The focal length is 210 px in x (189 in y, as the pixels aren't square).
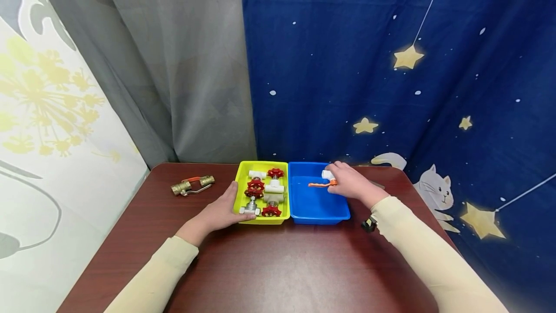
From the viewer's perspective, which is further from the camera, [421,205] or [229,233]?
[421,205]

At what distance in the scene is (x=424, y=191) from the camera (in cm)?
71.1

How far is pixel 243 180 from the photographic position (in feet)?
2.424

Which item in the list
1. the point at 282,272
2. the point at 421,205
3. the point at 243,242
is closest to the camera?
the point at 282,272

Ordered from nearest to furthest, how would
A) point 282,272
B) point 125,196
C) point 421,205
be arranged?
point 282,272 → point 125,196 → point 421,205

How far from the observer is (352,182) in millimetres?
538

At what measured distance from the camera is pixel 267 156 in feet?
2.594

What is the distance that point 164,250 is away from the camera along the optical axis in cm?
43.6

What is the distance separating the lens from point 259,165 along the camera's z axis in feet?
2.401

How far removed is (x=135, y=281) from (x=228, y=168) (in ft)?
1.515

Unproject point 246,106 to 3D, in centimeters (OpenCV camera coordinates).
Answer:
(-11.4, -17.1, 63.5)

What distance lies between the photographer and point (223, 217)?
522 mm

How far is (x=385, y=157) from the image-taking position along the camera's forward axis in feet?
2.661

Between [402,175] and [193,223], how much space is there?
759 millimetres

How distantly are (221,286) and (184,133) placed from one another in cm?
55.2

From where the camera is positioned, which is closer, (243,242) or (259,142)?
(243,242)

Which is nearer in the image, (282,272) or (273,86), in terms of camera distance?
(282,272)

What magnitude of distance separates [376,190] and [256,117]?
426 millimetres

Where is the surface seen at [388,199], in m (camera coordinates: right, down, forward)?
(0.247, 0.114, 0.482)

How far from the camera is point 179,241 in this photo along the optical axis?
45.0 cm

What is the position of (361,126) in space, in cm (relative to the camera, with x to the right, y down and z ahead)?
(26.9, -11.3, 70.4)

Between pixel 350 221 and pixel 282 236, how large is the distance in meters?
0.218

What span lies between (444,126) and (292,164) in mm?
502
